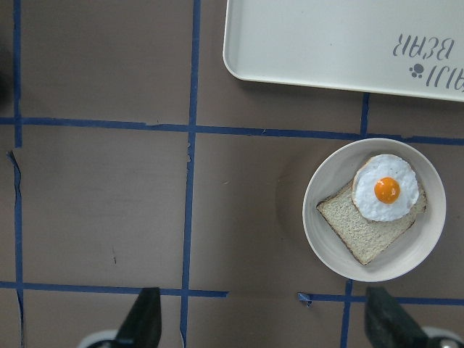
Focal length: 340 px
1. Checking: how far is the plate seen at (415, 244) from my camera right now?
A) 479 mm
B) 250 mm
A
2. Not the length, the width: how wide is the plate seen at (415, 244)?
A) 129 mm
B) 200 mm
B
